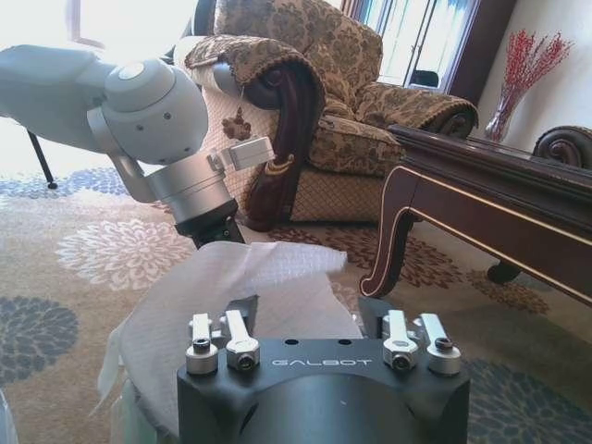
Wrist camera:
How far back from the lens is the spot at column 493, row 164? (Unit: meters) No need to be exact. Close to 0.78 meters.
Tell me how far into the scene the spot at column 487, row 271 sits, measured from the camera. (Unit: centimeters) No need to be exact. Its depth is about 159 centimeters.
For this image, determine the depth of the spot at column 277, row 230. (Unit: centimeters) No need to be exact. I'd say 149 centimeters.
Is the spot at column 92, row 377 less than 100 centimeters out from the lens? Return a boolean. true
